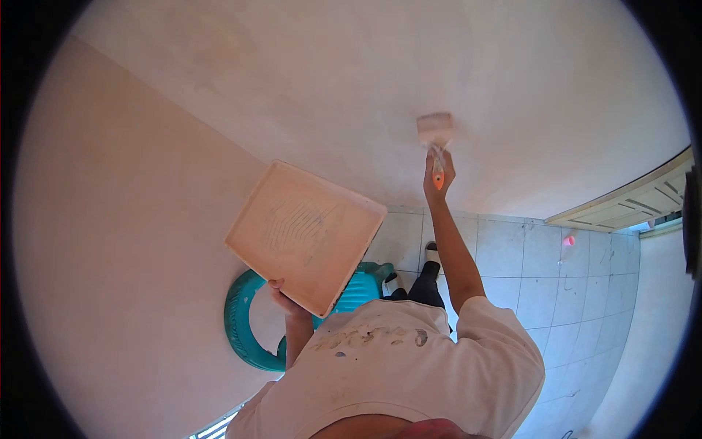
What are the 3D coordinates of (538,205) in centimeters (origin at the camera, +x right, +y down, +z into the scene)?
(112.7, -10.5, 105.9)

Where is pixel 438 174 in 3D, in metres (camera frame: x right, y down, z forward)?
(0.194, -0.115, 0.506)

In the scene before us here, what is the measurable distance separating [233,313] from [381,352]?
77.1 centimetres

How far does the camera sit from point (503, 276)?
1.233 metres

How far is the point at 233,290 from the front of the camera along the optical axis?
2.637 ft

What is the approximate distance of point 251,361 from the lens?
78.0 cm

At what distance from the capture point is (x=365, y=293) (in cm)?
105.2

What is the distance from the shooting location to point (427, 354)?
24.6cm

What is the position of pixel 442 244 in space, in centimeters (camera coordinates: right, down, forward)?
(20.6, 5.2, 51.4)

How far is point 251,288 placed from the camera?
86.5 centimetres

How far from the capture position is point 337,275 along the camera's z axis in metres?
0.522

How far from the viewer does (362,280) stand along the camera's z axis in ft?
3.506

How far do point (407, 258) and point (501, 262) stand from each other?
655 mm

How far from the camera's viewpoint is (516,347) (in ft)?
0.686

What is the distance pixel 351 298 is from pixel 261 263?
624 millimetres

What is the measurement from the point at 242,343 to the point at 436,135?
1.051 meters

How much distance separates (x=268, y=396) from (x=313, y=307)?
0.281m
